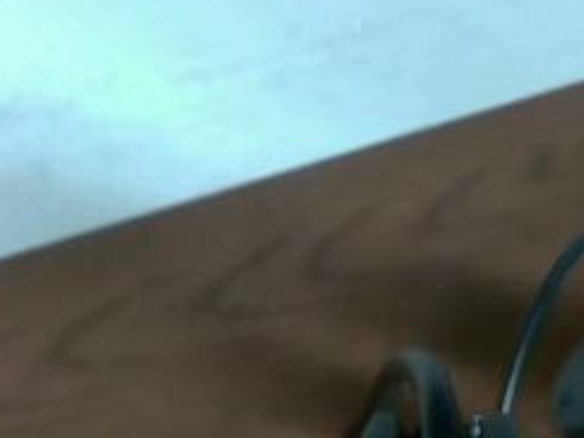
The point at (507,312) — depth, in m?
About 0.625 m.
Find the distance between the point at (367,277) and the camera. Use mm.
About 651 mm.
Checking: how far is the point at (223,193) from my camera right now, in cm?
About 70.7 cm.
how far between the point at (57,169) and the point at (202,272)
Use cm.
About 13.8 cm.
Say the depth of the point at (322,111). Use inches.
About 26.5 in.
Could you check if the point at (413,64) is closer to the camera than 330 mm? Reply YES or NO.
NO.
